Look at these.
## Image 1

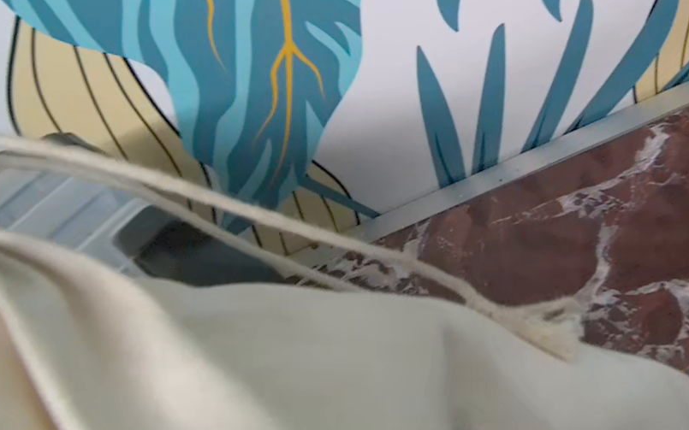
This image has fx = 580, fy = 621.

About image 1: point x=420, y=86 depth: 15 in
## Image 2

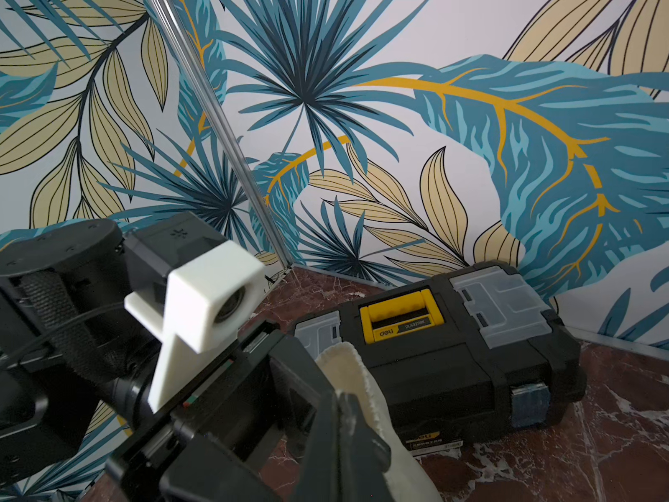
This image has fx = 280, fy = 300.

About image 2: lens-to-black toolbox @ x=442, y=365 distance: 14 in
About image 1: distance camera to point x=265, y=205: 17 in
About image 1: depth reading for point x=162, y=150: 15 in
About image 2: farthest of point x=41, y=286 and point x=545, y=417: point x=545, y=417
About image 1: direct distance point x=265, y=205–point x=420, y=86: 5 in
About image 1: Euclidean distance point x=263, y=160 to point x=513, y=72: 7 in
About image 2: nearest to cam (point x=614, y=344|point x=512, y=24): point x=512, y=24
